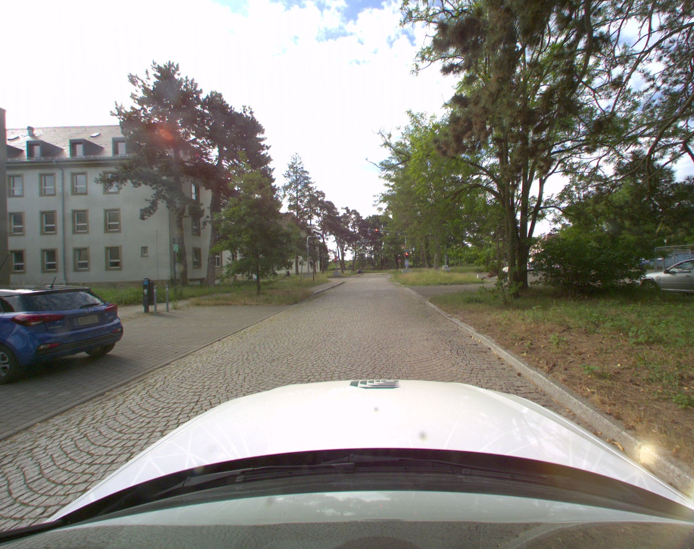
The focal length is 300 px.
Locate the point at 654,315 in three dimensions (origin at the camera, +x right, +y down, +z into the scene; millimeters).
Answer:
(6177, 807, 5549)

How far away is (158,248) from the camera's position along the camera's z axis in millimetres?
28812

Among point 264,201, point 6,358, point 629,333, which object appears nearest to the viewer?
point 629,333

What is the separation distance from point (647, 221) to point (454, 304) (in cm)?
610

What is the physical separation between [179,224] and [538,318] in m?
26.9

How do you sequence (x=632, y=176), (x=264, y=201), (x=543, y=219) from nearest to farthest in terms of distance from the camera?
(x=632, y=176) < (x=543, y=219) < (x=264, y=201)

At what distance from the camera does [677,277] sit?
31.6 feet

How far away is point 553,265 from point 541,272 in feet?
3.24

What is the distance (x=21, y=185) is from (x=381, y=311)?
130ft

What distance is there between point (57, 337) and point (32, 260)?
113ft

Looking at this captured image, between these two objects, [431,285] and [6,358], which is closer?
[6,358]

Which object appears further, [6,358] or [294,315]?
[294,315]

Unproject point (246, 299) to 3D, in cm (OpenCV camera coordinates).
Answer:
(-487, 119, 1523)

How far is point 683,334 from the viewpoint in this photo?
394 centimetres

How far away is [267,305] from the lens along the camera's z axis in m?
14.8

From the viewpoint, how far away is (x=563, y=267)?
10026 mm

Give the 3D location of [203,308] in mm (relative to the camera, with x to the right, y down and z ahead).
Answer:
(-6451, 1514, 14205)

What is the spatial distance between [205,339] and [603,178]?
11742 millimetres

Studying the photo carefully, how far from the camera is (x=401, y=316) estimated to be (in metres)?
9.40

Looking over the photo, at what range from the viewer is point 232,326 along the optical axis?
9517 mm

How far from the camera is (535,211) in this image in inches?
461

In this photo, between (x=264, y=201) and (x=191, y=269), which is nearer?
(x=264, y=201)

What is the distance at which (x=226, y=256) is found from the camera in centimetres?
3923
